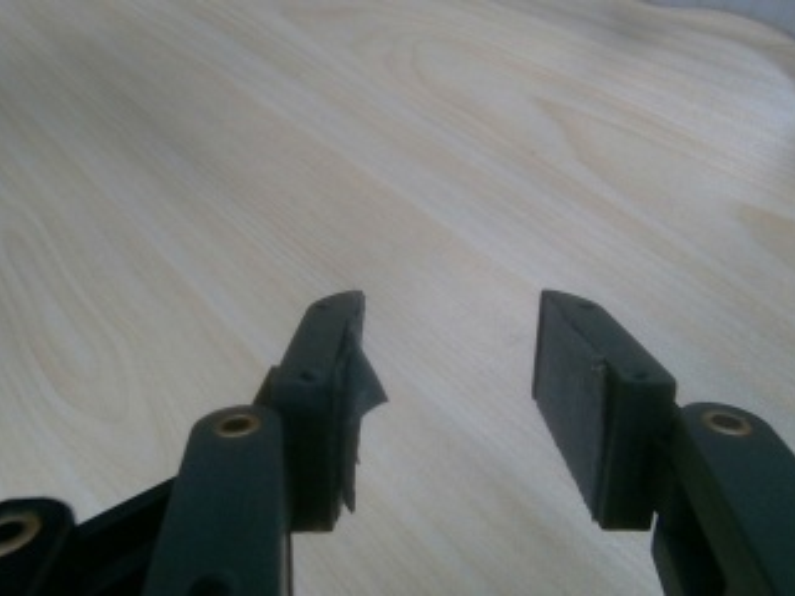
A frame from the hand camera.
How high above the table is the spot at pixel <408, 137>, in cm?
0

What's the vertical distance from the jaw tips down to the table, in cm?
6

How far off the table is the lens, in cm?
16

